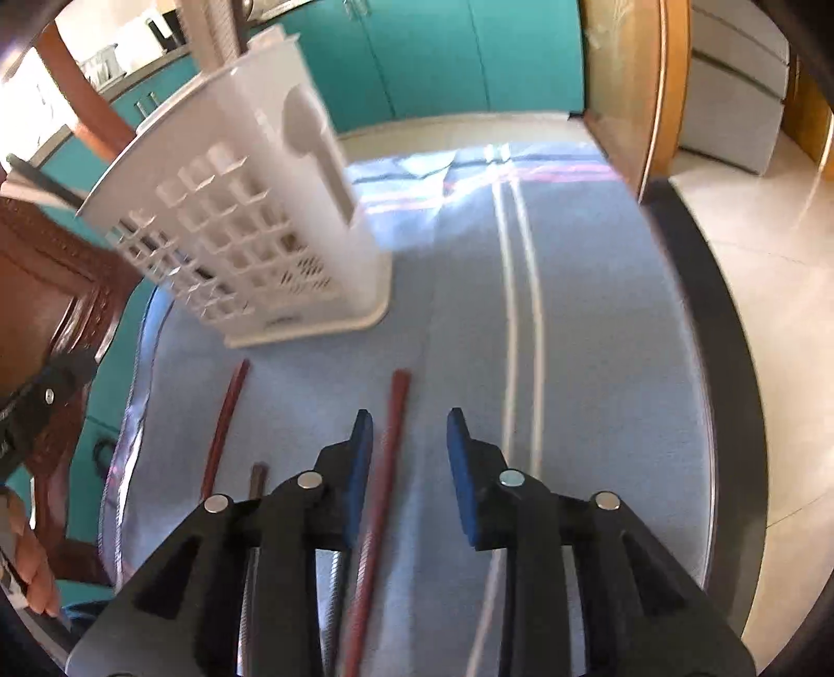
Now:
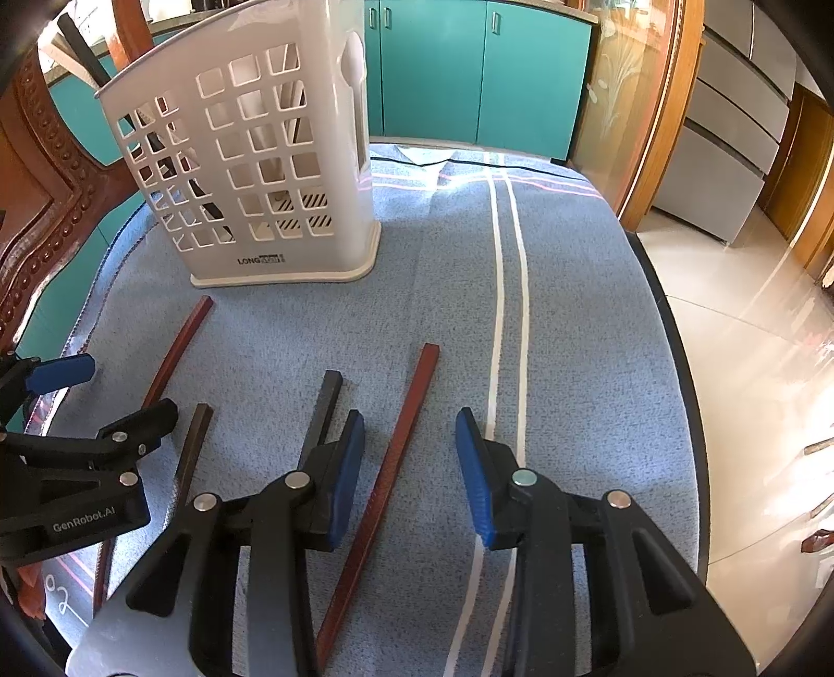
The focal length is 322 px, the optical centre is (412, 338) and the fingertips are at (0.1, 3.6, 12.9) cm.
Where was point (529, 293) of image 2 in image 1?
[543, 319]
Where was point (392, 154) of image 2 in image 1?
[391, 170]
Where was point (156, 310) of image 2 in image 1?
[199, 376]
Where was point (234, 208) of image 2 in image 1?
[241, 285]
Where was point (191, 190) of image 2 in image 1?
[197, 277]
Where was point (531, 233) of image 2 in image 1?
[544, 243]
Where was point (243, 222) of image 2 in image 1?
[253, 295]
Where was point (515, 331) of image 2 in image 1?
[529, 364]
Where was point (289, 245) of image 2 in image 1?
[301, 307]
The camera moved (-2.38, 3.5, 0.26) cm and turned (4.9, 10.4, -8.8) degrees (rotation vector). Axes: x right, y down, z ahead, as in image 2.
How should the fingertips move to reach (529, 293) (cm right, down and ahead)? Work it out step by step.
In image 1: (543, 319)
Lens distortion: small
With the camera's turn undone = (543, 319) rotated by (-4.9, -10.4, 8.8) degrees = (478, 362)
Parallax in y = 362 - 293 = 69 px
Pixels from centre = 362 - 338 = 24 px
Depth = (focal length * move down - pixels from centre * move ahead) / parallax = (322 * 3.5 - 24 * 0.26) / 69 = (1127 - 6.24) / 69 = 1120.76 / 69 = 16.2 cm
Right of the camera: about 6.2 cm
Down from the camera: about -2.4 cm
Offset = (right, down, depth) - fingertips = (6.2, -2.4, 16.2) - (0.1, 3.6, 12.9) = (6.1, -6.0, 3.3) cm
Between the fingers? no
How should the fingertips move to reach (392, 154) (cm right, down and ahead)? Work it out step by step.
In image 1: (391, 170)
Lens distortion: too large to triangulate
Depth by eye: about 24.9 cm
Right of the camera: about -1.8 cm
Down from the camera: about -16.2 cm
Offset = (right, down, depth) - fingertips = (-1.8, -16.2, 24.9) - (0.1, 3.6, 12.9) = (-1.9, -19.8, 12.0) cm
Between the fingers? no
